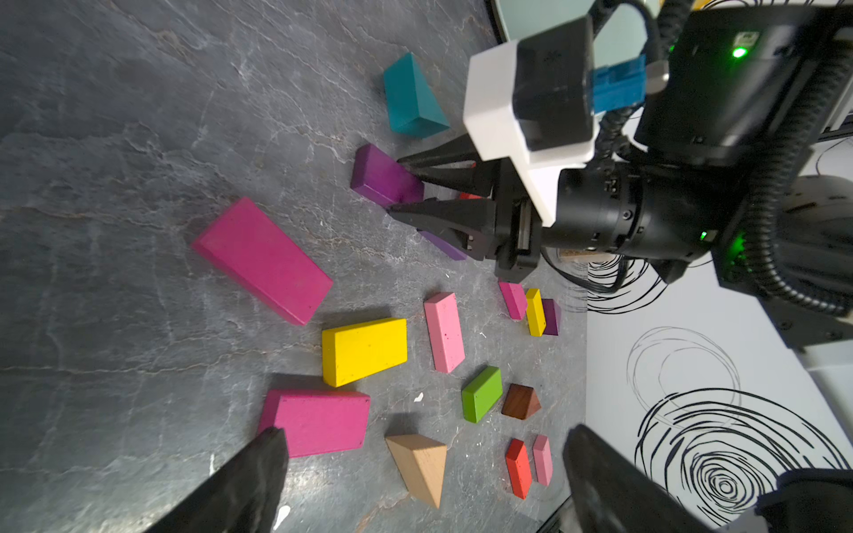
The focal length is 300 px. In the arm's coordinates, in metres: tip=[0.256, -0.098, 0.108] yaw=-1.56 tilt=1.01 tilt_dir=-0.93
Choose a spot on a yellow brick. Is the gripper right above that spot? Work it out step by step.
Yellow brick: at (362, 348)
Going straight down, the gripper lands at: (272, 378)
Gap right in the picture ≈ 0.047 m
Gap up in the picture ≈ 0.009 m
Picture right, in the arm's axes = (cos(yaw), sin(yaw)) = (cos(-1.56), sin(-1.56)) = (0.011, -1.000)
Picture up, in the arm's axes = (-sin(yaw), cos(yaw)) = (1.000, 0.011)
Move = gap right * picture right + gap up * picture up = 0.047 * (0.011, -1.000) + 0.009 * (1.000, 0.011) = (0.010, -0.047) m
Target = tip + move = (0.256, -0.098) + (0.010, -0.047) = (0.266, -0.145) m
Length of the move = sqrt(0.010^2 + (-0.047)^2) = 0.048 m
Lined up (within 0.02 m)? 0.048 >= 0.02, so no
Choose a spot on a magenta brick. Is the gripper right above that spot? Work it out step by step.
Magenta brick: at (241, 243)
Going straight down, the gripper lands at: (272, 378)
Gap right in the picture ≈ -0.022 m
Gap up in the picture ≈ 0.064 m
Picture right, in the arm's axes = (cos(yaw), sin(yaw)) = (cos(-1.56), sin(-1.56)) = (0.011, -1.000)
Picture up, in the arm's axes = (-sin(yaw), cos(yaw)) = (1.000, 0.011)
Move = gap right * picture right + gap up * picture up = -0.022 * (0.011, -1.000) + 0.064 * (1.000, 0.011) = (0.064, 0.023) m
Target = tip + move = (0.256, -0.098) + (0.064, 0.023) = (0.320, -0.075) m
Length of the move = sqrt(0.064^2 + 0.023^2) = 0.068 m
Lined up (within 0.02 m)? 0.068 >= 0.02, so no
